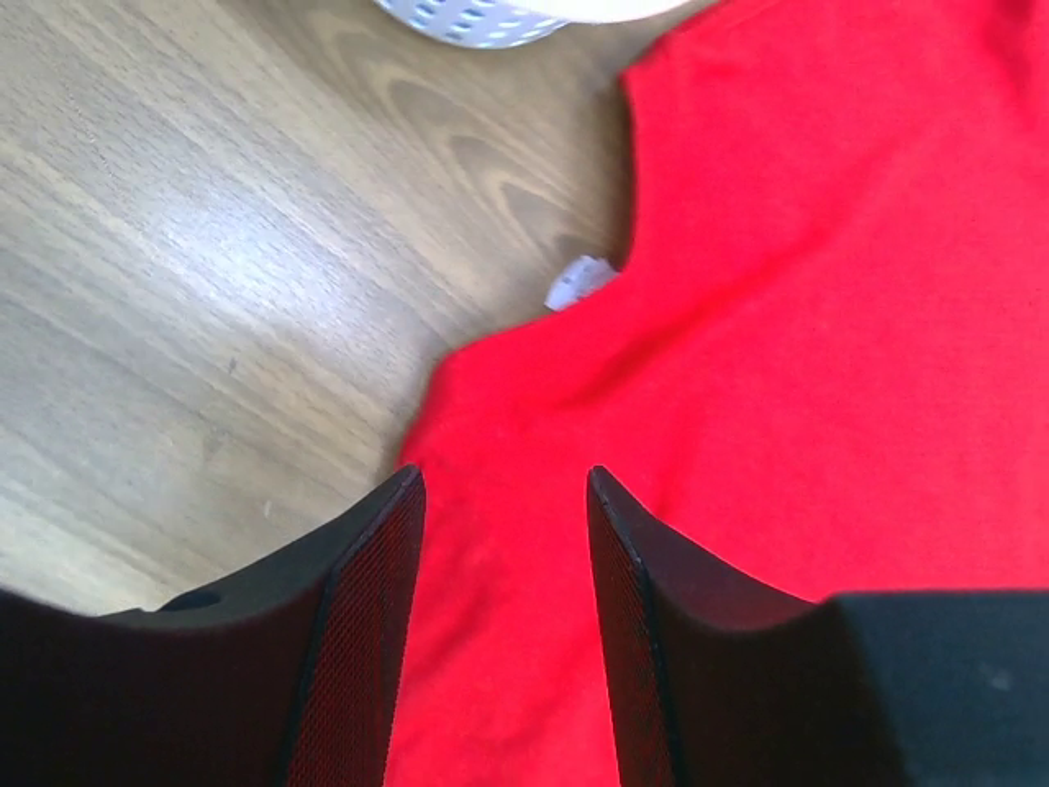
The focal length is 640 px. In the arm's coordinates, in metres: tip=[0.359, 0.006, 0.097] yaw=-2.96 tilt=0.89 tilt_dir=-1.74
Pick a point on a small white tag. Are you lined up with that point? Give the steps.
Small white tag: pixel (577, 282)
Where the gripper would land if lowered vertically: (421, 443)
Error right in the image ≈ 0.062 m
Error up in the image ≈ 0.059 m
Image right, in the arm's axes = (cos(yaw), sin(yaw)) = (cos(-2.96), sin(-2.96)) = (-0.984, -0.181)
Image up, in the arm's axes = (-sin(yaw), cos(yaw)) = (0.181, -0.984)
Move = error right × image right + error up × image up = 0.062 × (-0.984, -0.181) + 0.059 × (0.181, -0.984) = (-0.050, -0.069) m
Goal = tip + move = (0.359, 0.006) + (-0.050, -0.069) = (0.309, -0.063) m
Length of the move = √((-0.050)² + (-0.069)²) = 0.085 m
Lined up (within 0.02 m)? 0.085 ≥ 0.02, so no
